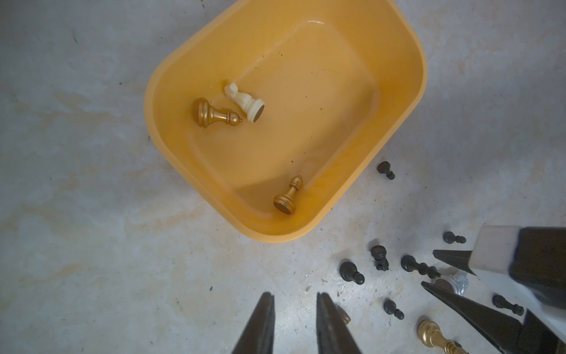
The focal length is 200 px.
Input: If objects were handed over in order from the top of the image to the bottom, which of the gold pawn seen at (431, 336) or the black pawn seen at (350, 274) would be handed over first? Return JSON.
Output: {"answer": "the black pawn"}
Input: Suppose the photo is turned upside down. Does the black pawn seen at (350, 274) end up nearer the bottom than the gold pawn seen at (431, 336)? Return JSON.
Output: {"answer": "yes"}
